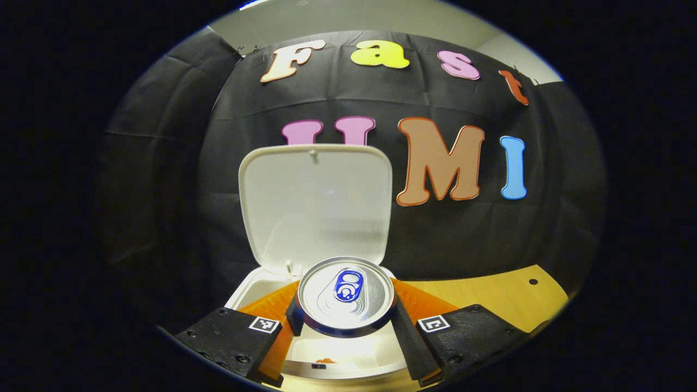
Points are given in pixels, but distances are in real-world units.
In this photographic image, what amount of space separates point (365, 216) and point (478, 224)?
574 millimetres

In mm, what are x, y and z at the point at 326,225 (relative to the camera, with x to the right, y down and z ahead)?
(-29, 43, 227)

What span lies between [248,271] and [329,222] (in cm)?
67.9

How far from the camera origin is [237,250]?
0.610 m

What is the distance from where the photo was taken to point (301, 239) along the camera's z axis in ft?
0.754

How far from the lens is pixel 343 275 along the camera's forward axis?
0.123m

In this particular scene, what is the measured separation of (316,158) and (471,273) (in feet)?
2.660

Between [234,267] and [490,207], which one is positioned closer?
[490,207]

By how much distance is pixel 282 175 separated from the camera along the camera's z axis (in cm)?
19.5

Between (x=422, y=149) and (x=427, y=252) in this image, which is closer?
(x=422, y=149)

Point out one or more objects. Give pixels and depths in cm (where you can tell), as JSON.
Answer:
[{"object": "wooden worktop", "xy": [489, 289]}, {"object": "white garbage bin", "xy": [240, 289]}, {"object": "bin lid", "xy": [316, 202], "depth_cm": 21.6}, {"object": "pop can", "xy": [346, 294], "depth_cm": 10.7}]

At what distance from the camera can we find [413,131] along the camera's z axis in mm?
461

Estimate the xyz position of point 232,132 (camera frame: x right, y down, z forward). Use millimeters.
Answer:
(-476, -304, 545)

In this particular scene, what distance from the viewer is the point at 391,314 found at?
9.4 cm

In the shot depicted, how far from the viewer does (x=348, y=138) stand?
0.515 meters

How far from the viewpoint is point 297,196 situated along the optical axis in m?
0.211

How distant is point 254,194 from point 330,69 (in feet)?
2.041

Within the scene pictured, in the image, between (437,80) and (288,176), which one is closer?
(288,176)
